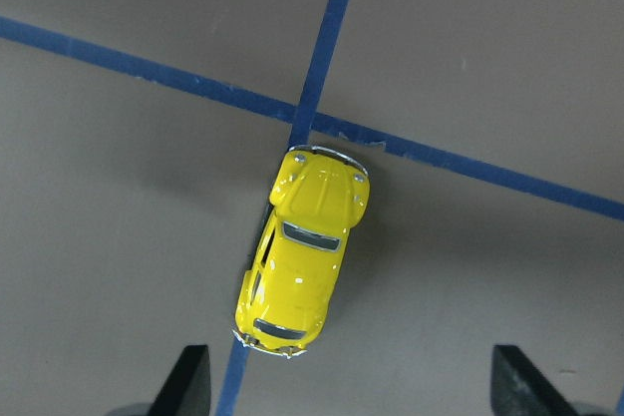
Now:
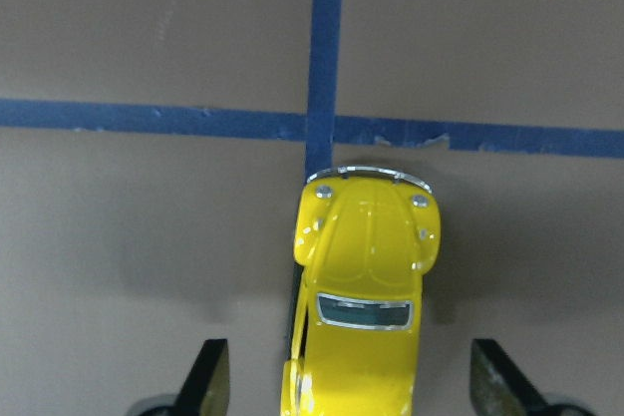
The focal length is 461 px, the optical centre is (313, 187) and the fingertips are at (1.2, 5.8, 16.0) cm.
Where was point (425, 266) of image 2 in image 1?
[353, 221]
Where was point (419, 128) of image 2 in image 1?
[368, 133]
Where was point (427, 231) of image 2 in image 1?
[359, 199]
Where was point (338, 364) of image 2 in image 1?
[288, 265]
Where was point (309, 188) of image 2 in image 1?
[290, 153]
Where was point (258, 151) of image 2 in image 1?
[260, 122]
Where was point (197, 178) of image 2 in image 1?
[214, 131]
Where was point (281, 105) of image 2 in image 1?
[282, 96]
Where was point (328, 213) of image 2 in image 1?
[299, 173]
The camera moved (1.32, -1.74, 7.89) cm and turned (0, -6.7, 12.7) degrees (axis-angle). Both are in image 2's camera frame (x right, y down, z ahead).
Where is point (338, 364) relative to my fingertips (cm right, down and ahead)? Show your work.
Same point in image 1: (288, 265)
Lens distortion: small
With the camera's turn undone = (288, 265) rotated by (0, 6.7, -12.7) degrees = (359, 263)
Shift in y = 263 − 364 = -101 px
Pixels from centre = 263 − 187 = 76 px
Depth = (focal length × move down − pixels from centre × move ahead) / shift = (461 × (-1.74) − 76 × 7.89) / (-101) = (-802.14 − 599.64) / (-101) = -1401.78 / (-101) = 13.9 cm
Right of the camera = (x − centre x) × depth / focal length = (338 − 313) × 13.9 / 461 = 0.8 cm
Down from the camera = (y − centre y) × depth / focal length = (364 − 187) × 13.9 / 461 = 5.3 cm
Offset = (right, down, depth) − fingertips = (0.8, 5.3, 13.9) − (1.2, 5.8, 16.0) = (-0.4, -0.5, -2.1) cm
Between the fingers? yes
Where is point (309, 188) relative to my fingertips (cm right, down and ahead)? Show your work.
Same point in image 1: (290, 153)
Lens distortion: small
With the camera's turn undone = (290, 153) rotated by (0, 6.7, -12.7) degrees = (337, 153)
Shift in y = 153 − 188 = -35 px
Pixels from centre = 153 − 187 = -34 px
Depth = (focal length × move down − pixels from centre × move ahead) / shift = (461 × (-1.74) − (-34) × 7.89) / (-35) = (-802.14 − (-268.26)) / (-35) = -533.88 / (-35) = 15.3 cm
Right of the camera = (x − centre x) × depth / focal length = (309 − 313) × 15.3 / 461 = -0.1 cm
Down from the camera = (y − centre y) × depth / focal length = (188 − 187) × 15.3 / 461 = 0.0 cm
Offset = (right, down, depth) − fingertips = (-0.1, 0.0, 15.3) − (1.2, 5.8, 16.0) = (-1.3, -5.8, -0.7) cm
Between the fingers? no
